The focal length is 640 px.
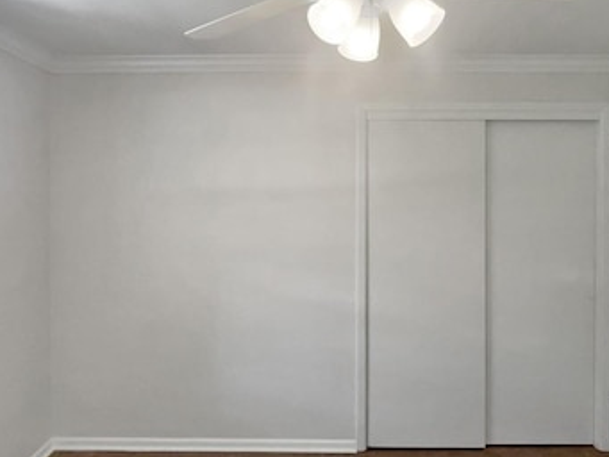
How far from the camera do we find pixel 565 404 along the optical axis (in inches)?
144

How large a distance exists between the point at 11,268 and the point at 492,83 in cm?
279

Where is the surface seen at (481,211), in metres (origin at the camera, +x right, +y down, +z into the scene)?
(1.02, -0.09, 3.68)

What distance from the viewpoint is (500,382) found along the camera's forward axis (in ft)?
12.1

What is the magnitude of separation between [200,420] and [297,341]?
2.41 feet

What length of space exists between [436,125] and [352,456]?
77.3 inches

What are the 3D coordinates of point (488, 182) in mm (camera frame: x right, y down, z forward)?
(1074, -259, 3736)

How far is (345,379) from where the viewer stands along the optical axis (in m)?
3.69

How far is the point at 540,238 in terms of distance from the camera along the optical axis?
12.2 ft

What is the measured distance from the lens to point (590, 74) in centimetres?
368

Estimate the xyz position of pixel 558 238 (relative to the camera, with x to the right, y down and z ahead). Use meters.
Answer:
(1.48, 0.06, 3.70)

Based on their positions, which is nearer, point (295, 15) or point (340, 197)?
point (295, 15)

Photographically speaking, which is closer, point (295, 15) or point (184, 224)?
point (295, 15)

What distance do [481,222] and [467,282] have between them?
1.18ft

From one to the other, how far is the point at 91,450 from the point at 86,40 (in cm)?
228

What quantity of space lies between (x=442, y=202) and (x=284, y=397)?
4.78 feet

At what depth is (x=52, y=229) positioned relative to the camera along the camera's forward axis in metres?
3.75

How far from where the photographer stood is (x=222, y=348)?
12.2 feet

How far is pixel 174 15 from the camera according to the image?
2905 mm

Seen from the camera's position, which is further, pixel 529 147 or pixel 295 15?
pixel 529 147

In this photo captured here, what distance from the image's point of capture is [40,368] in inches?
142
